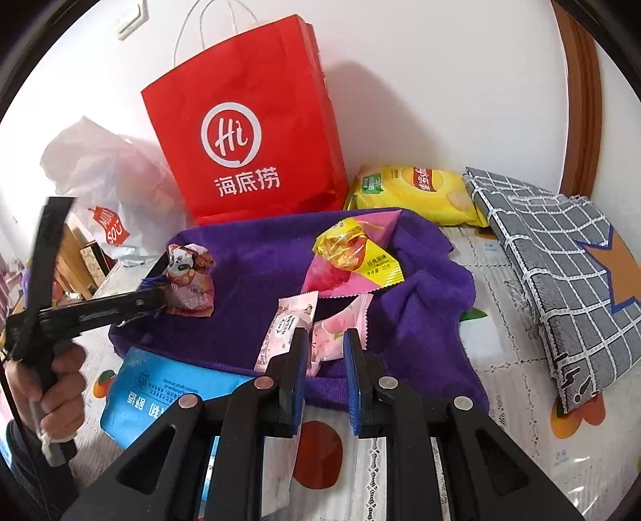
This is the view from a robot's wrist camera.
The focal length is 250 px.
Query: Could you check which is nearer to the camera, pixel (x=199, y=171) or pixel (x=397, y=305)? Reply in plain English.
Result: That would be pixel (x=397, y=305).
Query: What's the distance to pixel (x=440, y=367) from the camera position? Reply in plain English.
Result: Approximately 13.7 centimetres.
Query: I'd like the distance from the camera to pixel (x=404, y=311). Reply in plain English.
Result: Looks like 17.8 centimetres.
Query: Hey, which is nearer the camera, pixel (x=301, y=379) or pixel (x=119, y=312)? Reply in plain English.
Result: Pixel (x=301, y=379), I think.
